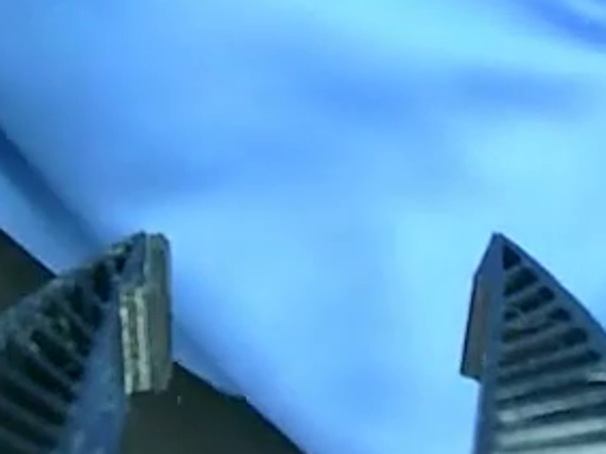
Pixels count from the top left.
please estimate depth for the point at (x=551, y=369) Approximately 0.106 m
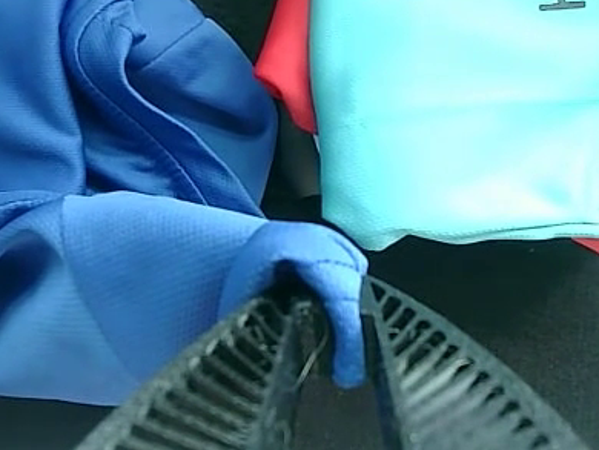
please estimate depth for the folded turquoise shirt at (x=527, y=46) Approximately 0.240 m
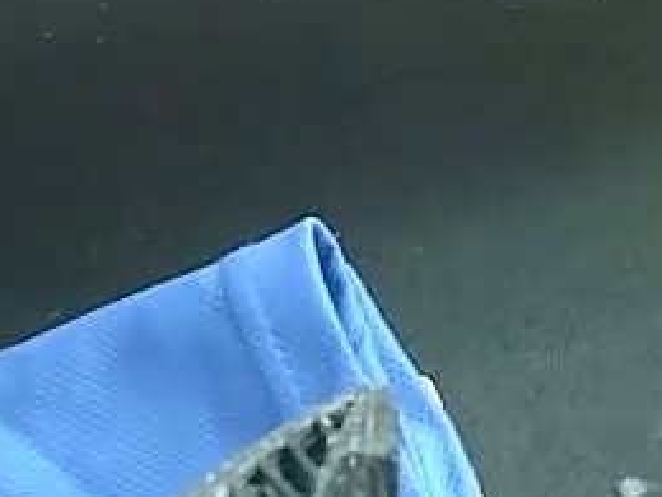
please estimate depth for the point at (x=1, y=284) Approximately 0.304 m
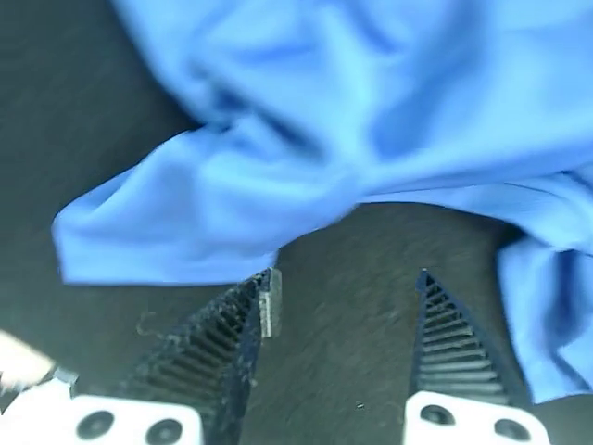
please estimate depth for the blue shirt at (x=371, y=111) Approximately 0.185 m
